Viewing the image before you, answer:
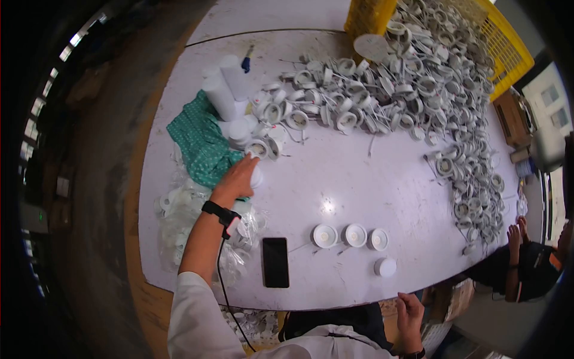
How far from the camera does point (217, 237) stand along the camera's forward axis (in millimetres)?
341

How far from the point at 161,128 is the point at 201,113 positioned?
0.210 metres

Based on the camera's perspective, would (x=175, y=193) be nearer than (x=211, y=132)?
Yes

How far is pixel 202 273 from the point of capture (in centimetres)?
27.9

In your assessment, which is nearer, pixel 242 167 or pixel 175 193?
pixel 242 167

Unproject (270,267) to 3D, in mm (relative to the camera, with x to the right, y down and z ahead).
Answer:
(-82, 266, 506)

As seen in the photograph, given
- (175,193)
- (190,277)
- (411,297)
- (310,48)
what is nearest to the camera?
(190,277)

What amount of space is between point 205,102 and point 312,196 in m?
0.556

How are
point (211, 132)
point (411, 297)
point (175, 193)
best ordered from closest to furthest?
point (411, 297), point (175, 193), point (211, 132)

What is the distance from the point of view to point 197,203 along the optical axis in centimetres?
48.8

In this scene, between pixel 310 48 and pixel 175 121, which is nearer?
pixel 175 121

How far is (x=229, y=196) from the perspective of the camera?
38.6 centimetres

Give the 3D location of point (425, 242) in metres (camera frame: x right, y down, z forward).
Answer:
(0.474, 0.235, 0.532)

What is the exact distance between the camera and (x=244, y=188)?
433 millimetres

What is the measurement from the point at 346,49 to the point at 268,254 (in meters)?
0.946

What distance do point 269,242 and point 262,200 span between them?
131 millimetres

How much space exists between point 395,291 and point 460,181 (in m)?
0.521

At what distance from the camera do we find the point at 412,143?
1.967ft

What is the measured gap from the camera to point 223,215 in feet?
1.167

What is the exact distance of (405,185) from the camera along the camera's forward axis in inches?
22.63

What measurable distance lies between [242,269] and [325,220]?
0.964ft

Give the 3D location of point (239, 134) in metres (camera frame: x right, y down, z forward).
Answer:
(-0.168, -0.128, 0.500)

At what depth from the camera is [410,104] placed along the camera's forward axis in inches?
22.33
